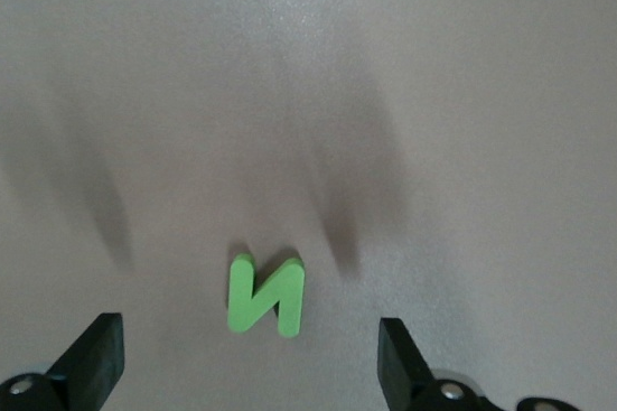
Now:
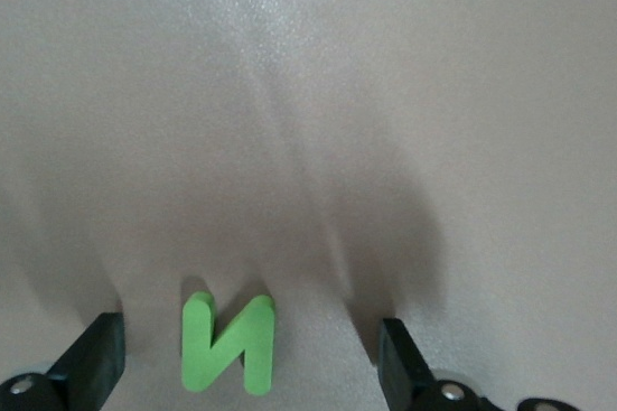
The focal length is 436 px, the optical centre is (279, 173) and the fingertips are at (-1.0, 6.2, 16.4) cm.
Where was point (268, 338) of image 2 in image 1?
[298, 292]
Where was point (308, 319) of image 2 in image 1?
[330, 279]
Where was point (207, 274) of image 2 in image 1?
[248, 239]
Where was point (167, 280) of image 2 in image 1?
[216, 243]
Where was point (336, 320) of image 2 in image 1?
[353, 280]
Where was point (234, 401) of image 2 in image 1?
[268, 342]
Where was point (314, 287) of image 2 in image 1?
[335, 254]
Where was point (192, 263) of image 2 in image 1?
[236, 230]
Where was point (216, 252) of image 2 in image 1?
[255, 222]
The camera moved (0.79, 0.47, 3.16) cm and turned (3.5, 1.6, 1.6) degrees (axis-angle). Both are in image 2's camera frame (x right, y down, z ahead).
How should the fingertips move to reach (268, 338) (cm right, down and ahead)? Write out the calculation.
Match in image 1: (298, 292)
Lens distortion: small
With the camera's turn undone = (298, 292) rotated by (-3.5, -1.6, -1.6) degrees = (290, 321)
Disparity in x = 290 - 268 = 22 px
Pixels from centre = 290 - 279 = 11 px
Depth = (focal length * move right - pixels from centre * move ahead) / disparity = (436 * 0.79 - 11 * 3.16) / 22 = (344.44 - 34.76) / 22 = 309.68 / 22 = 14.1 cm
Right of the camera = (x - centre x) * depth / focal length = (268 - 279) * 14.1 / 436 = -0.4 cm
Down from the camera = (y - centre y) * depth / focal length = (338 - 173) * 14.1 / 436 = 5.3 cm
From the fingertips = (right, down, depth) - fingertips = (-0.4, 5.3, 14.1) - (-1.0, 6.2, 16.4) = (0.6, -0.9, -2.3) cm
Would closing now pinch that exact spot? maybe
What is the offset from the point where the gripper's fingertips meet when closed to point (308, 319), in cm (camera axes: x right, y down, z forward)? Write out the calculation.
Match in image 1: (330, 279)
Lens distortion: small
With the camera's turn undone = (330, 279) rotated by (-3.5, -1.6, -1.6) degrees = (322, 306)
Disparity in x = 322 - 308 = 14 px
Pixels from centre = 322 - 279 = 43 px
Depth = (focal length * move right - pixels from centre * move ahead) / disparity = (436 * 0.79 - 43 * 3.16) / 14 = (344.44 - 135.88) / 14 = 208.56 / 14 = 14.9 cm
Right of the camera = (x - centre x) * depth / focal length = (308 - 279) * 14.9 / 436 = 1.0 cm
Down from the camera = (y - centre y) * depth / focal length = (319 - 173) * 14.9 / 436 = 5.0 cm
From the fingertips = (right, down, depth) - fingertips = (1.0, 5.0, 14.9) - (-1.0, 6.2, 16.4) = (2.0, -1.2, -1.5) cm
Would closing now pinch that exact spot? maybe
